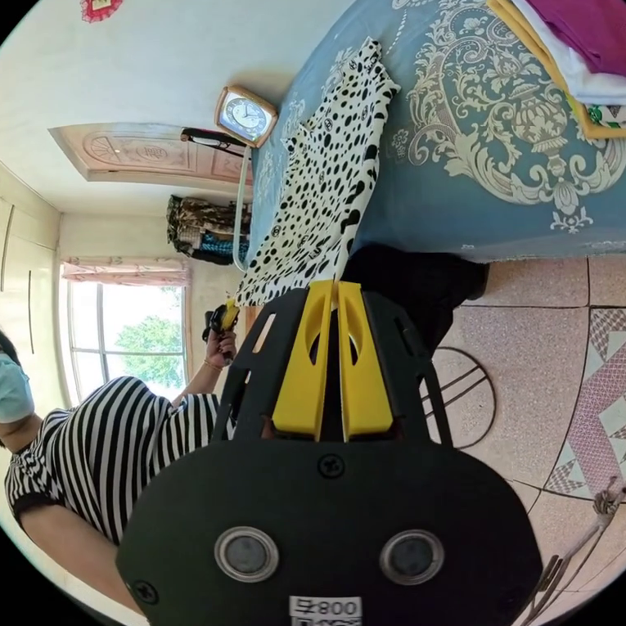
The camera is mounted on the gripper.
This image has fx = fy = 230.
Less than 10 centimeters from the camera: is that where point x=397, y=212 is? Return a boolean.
False
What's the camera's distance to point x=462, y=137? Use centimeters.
It's 20.2 centimeters away.
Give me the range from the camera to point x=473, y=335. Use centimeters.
The depth is 68.4 centimeters.
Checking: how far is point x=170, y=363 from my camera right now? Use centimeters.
I'd say 329.5 centimeters.
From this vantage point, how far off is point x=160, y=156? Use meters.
I'd estimate 1.521 meters.
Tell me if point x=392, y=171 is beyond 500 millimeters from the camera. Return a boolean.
False
